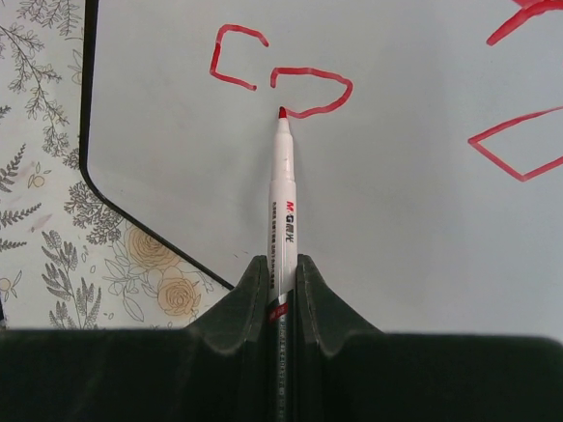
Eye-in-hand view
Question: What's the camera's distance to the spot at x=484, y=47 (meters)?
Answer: Around 0.116m.

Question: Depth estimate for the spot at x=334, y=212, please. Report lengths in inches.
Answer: Roughly 7.1in from the viewpoint.

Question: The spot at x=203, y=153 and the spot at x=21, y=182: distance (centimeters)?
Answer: That's roughly 15.3cm.

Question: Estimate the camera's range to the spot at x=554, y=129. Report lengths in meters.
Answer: 0.122m or so.

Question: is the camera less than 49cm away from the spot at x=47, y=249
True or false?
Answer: true

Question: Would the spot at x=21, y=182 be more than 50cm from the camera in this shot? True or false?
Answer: false

